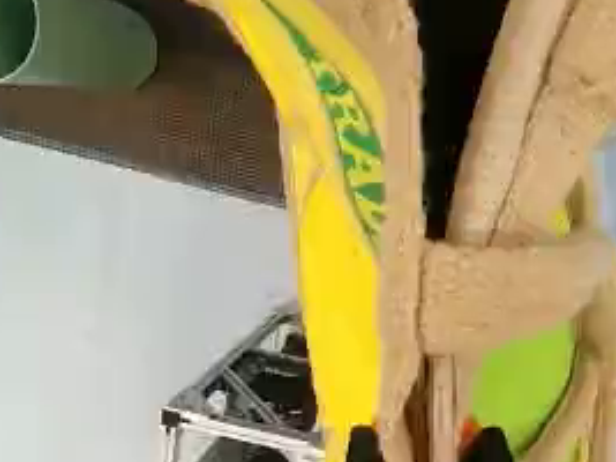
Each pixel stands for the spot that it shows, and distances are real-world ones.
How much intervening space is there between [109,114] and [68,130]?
46 mm

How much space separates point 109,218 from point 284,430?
0.80 m

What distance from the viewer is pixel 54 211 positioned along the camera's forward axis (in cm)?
135.5

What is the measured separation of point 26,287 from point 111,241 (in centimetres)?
24.5

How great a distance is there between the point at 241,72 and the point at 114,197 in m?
0.83

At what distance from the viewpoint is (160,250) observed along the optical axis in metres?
1.31

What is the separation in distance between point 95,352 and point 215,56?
102.4 cm

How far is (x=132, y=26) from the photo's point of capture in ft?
1.74

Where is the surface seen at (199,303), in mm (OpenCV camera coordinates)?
(-236, 169, 1303)

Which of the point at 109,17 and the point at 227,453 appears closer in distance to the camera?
the point at 109,17

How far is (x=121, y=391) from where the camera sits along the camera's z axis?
1.39m

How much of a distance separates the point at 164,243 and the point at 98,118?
72.2 centimetres

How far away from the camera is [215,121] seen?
57.0 cm

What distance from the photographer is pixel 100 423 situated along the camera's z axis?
1.41 metres

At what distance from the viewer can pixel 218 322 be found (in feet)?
4.26

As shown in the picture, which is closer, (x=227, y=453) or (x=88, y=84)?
(x=88, y=84)

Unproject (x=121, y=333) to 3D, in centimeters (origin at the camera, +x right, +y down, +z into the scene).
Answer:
(-42.1, 24.4, 136.4)

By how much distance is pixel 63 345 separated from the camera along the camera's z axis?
140.5 centimetres

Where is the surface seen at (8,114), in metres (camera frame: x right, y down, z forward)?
(-0.280, -0.106, 0.622)

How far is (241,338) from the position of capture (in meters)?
1.29
